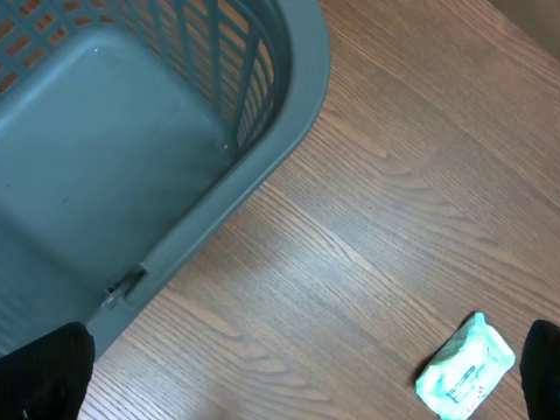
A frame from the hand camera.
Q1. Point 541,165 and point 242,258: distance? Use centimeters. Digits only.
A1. 41.3

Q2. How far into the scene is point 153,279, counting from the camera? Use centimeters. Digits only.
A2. 17.2

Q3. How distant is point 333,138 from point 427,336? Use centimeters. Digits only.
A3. 27.4

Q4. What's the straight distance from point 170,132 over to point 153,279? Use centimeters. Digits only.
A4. 31.3

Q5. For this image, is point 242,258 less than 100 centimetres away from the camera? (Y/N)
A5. Y.

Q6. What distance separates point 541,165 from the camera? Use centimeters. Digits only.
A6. 48.8

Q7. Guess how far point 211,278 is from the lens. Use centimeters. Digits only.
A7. 45.0

